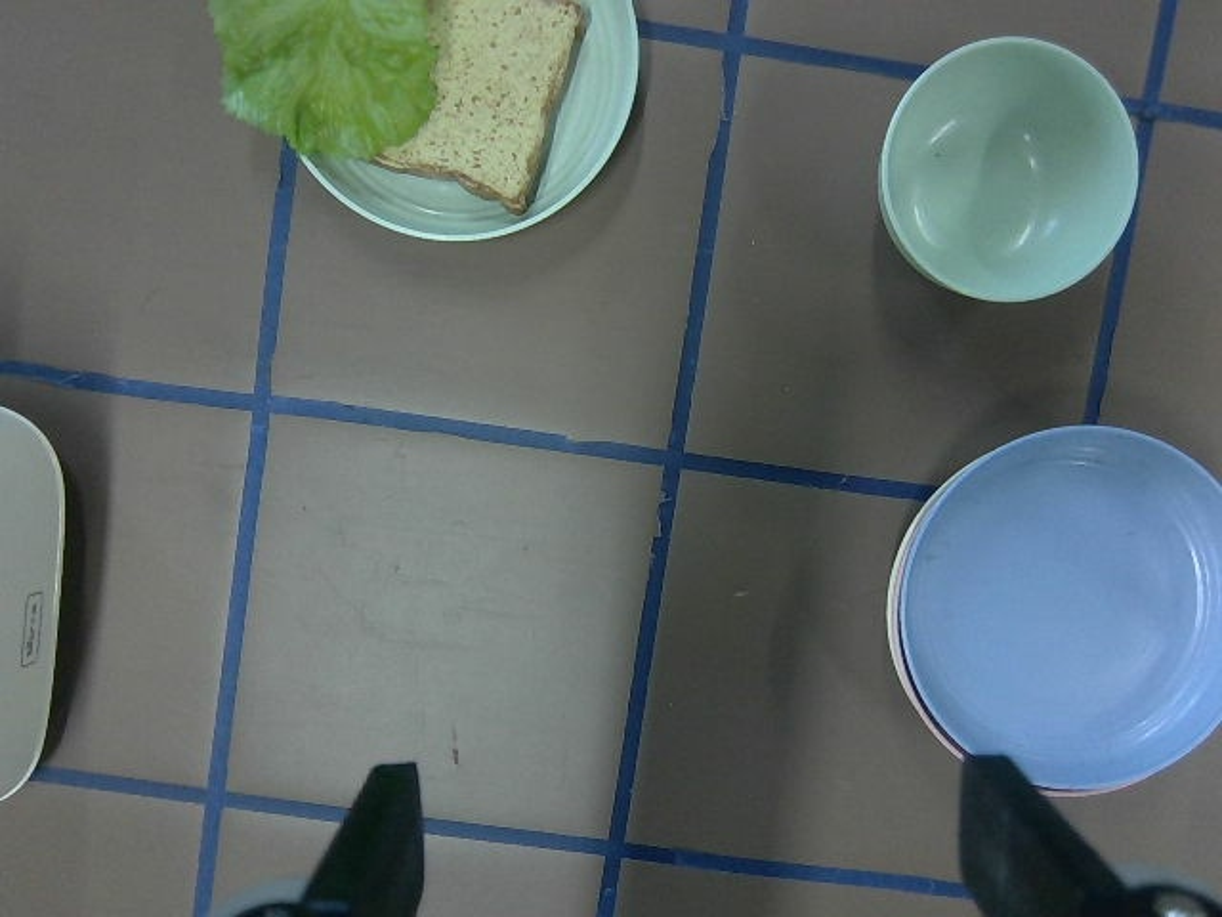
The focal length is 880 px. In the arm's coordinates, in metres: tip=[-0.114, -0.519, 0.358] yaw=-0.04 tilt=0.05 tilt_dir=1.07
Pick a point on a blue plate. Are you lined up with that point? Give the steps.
Blue plate: at (1062, 621)
Spot straight below the gripper: (625, 519)
Gap right in the picture ≈ 0.261 m
Gap up in the picture ≈ -0.065 m
Picture right, in the arm's axes = (cos(yaw), sin(yaw)) = (cos(-0.04), sin(-0.04)) = (0.999, -0.040)
Picture up, in the arm's axes = (-sin(yaw), cos(yaw)) = (0.040, 0.999)
Move = gap right × picture right + gap up × picture up = 0.261 × (0.999, -0.040) + (-0.065) × (0.040, 0.999) = (0.258, -0.075) m
Goal = tip + move = (-0.114, -0.519) + (0.258, -0.075) = (0.144, -0.594) m
Distance to move = √(0.258² + (-0.075)²) = 0.269 m
Lined up (within 0.02 m)? 0.269 ≥ 0.02, so no
